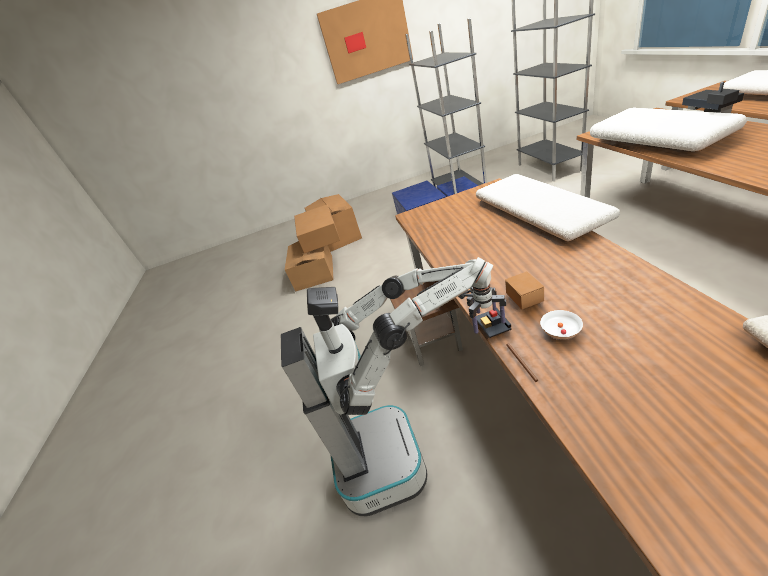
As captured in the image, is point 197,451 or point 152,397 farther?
point 152,397

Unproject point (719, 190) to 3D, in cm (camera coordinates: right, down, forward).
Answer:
(330.4, -96.0, 365.2)

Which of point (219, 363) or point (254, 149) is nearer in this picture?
point (219, 363)

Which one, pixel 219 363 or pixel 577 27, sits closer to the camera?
pixel 219 363

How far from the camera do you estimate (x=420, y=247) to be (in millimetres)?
2711

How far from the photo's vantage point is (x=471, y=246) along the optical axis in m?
2.550

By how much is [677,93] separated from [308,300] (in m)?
5.798

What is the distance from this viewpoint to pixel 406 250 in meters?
4.261

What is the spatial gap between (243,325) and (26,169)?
3063 millimetres

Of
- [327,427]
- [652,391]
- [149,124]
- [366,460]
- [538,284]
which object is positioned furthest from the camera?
[149,124]

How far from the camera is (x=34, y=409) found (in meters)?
3.254

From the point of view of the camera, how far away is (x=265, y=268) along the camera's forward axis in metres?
4.801

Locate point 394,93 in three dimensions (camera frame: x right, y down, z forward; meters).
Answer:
(0.151, -2.790, 5.319)

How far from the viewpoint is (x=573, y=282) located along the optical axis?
2015mm

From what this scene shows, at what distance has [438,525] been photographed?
6.410ft

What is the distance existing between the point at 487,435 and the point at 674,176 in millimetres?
3769

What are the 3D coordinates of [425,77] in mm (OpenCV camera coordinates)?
(594, -3013, 5308)

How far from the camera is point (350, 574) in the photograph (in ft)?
6.167

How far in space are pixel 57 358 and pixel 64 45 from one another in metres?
3.524

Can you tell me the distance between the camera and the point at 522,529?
184.6cm

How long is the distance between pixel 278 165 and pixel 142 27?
209.1cm

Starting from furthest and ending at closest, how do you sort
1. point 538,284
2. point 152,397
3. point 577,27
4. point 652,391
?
point 577,27
point 152,397
point 538,284
point 652,391

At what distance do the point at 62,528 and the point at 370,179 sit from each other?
202.77 inches
